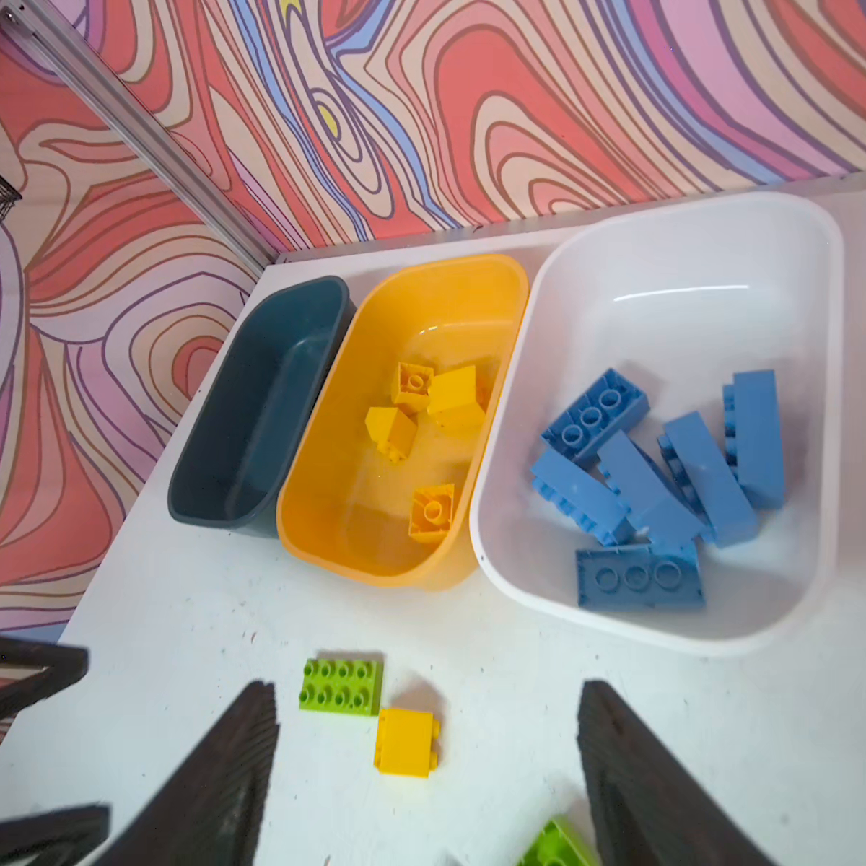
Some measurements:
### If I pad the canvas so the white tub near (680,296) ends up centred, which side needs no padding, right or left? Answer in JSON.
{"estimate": "left"}

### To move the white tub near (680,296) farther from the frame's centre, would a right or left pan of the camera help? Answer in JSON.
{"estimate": "left"}

